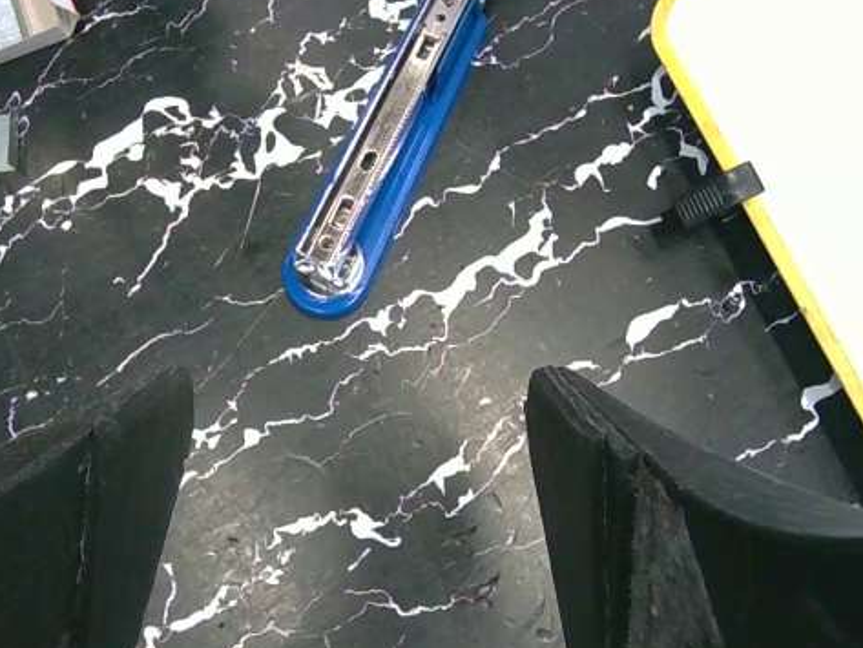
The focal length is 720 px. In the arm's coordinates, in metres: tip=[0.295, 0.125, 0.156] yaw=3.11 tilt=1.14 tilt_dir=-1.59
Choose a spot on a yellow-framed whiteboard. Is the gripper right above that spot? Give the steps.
Yellow-framed whiteboard: at (818, 44)
Where the gripper would land: (382, 433)
Gap right in the picture ≈ 0.161 m
Gap up in the picture ≈ 0.133 m
Picture right, in the arm's axes = (cos(yaw), sin(yaw)) = (cos(3.11), sin(3.11)) = (-1.000, 0.032)
Picture up, in the arm's axes = (-sin(yaw), cos(yaw)) = (-0.032, -1.000)
Move = gap right × picture right + gap up × picture up = 0.161 × (-1.000, 0.032) + 0.133 × (-0.032, -1.000) = (-0.165, -0.128) m
Target = tip + move = (0.295, 0.125) + (-0.165, -0.128) = (0.130, -0.003) m
Length of the move = √((-0.165)² + (-0.128)²) = 0.209 m
Lined up (within 0.02 m)? 0.209 ≥ 0.02, so no
